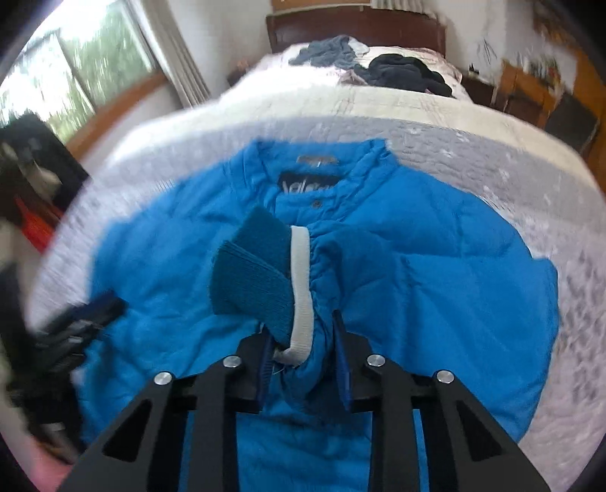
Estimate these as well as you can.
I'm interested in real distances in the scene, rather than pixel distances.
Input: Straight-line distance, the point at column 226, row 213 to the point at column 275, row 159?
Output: Close to 9.1 cm.
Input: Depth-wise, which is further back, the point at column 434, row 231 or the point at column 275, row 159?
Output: The more distant is the point at column 275, row 159.
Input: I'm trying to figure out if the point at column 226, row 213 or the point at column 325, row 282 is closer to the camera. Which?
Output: Going with the point at column 325, row 282.
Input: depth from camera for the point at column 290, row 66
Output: 148.0 cm from the camera.
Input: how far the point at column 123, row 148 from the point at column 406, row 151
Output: Somewhere around 80.8 cm.
